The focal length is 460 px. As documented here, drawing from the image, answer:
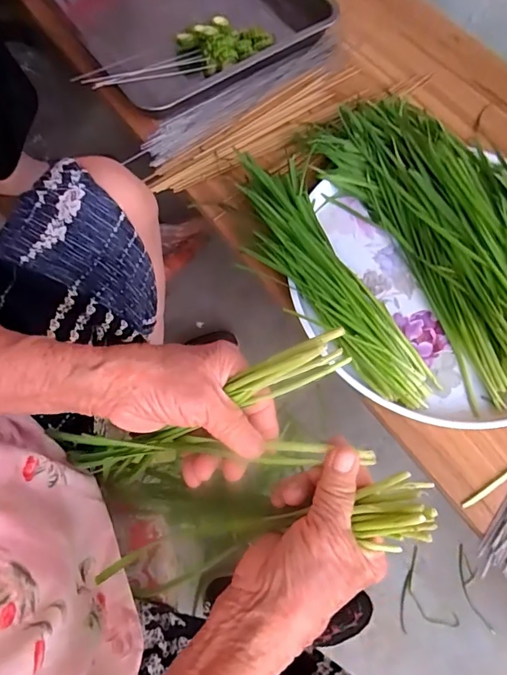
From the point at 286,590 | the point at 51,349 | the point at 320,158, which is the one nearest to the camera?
the point at 286,590

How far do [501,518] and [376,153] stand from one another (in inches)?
16.42

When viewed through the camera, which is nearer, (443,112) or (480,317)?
(480,317)

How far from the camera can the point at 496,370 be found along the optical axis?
18.75 inches

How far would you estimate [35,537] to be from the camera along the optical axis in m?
0.29

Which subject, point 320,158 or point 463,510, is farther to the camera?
point 320,158

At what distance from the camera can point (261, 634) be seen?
24.4cm

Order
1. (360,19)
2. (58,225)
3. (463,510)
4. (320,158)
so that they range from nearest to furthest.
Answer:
(58,225)
(463,510)
(320,158)
(360,19)

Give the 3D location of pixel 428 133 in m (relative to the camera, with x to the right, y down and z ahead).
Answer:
(0.208, -0.243, 0.550)

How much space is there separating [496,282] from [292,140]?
30.6cm

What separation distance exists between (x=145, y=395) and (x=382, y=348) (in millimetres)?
276

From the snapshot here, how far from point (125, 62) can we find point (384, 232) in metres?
0.41

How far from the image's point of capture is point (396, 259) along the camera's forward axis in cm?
54.5

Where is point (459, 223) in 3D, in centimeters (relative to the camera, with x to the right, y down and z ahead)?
(22.1, -12.2, 49.4)

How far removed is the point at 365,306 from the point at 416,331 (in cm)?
7.2

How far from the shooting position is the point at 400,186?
531mm

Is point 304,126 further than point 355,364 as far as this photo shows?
Yes

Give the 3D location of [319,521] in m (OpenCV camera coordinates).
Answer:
(0.038, 0.107, 0.268)

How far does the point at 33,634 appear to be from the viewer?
0.24 m

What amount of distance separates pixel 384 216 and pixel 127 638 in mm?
491

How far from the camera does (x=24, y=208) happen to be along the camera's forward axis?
1.331 feet

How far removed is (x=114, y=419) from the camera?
11.61 inches

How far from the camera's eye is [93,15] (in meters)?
0.79
